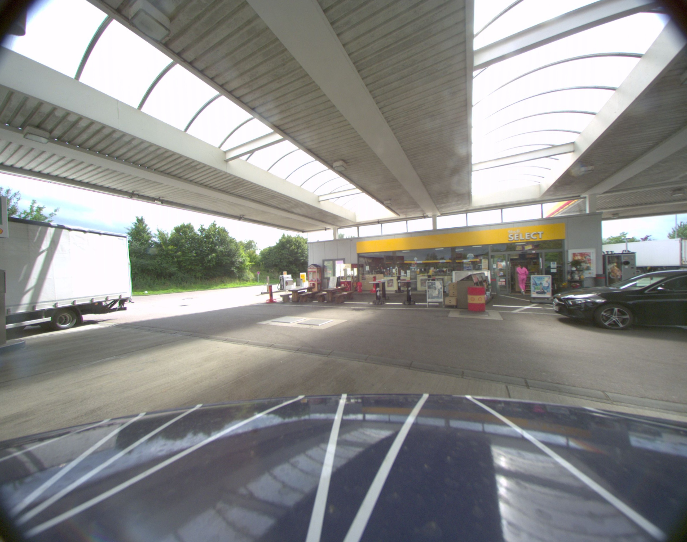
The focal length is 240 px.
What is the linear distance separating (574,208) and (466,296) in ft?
36.6

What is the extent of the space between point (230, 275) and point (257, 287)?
23.4ft

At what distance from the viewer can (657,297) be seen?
5.61 metres

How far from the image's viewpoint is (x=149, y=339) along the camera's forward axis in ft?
23.0

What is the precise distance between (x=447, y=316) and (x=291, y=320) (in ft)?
18.7

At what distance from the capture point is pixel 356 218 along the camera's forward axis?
54.8ft

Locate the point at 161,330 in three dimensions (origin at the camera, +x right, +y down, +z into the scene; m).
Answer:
(-6.26, 1.93, 8.26)

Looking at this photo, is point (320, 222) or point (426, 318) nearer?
point (426, 318)

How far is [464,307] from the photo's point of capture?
9.39 meters

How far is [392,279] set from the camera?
16364mm

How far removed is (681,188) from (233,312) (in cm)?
2209

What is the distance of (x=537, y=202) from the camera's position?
12.8m

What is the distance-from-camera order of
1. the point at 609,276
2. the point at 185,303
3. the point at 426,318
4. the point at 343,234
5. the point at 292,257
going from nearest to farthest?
the point at 426,318 < the point at 609,276 < the point at 185,303 < the point at 292,257 < the point at 343,234

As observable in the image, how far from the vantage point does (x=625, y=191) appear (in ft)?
36.8

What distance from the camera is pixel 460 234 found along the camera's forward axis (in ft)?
46.5

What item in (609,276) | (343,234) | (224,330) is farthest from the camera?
(343,234)

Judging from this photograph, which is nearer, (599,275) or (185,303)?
(599,275)

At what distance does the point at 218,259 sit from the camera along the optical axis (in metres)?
31.6

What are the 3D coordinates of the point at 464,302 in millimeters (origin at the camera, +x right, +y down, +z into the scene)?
(4674, 1127, 9409)

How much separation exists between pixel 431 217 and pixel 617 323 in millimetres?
10573

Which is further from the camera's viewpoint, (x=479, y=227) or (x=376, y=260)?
(x=376, y=260)

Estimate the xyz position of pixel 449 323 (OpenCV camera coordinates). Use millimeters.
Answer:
(3284, 1568, 7593)

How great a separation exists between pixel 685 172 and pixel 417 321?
11.7m
